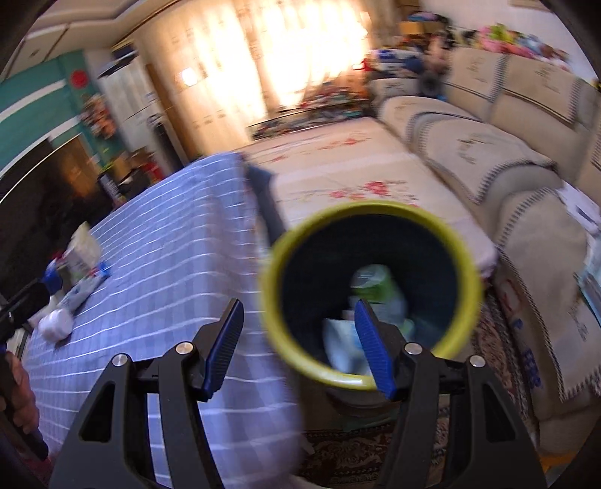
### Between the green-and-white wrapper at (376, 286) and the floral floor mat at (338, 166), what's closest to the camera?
Looks like the green-and-white wrapper.

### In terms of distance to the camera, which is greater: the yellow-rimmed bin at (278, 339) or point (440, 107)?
Point (440, 107) is the farther one.

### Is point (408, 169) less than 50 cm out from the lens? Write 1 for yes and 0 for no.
0

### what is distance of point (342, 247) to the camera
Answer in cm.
Depth: 31.9 cm.

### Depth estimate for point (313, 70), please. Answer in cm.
Roughly 202.5 cm from the viewpoint.

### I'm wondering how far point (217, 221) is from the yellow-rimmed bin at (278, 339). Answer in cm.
~18.4 cm

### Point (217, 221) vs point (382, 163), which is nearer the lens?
Point (217, 221), I think.

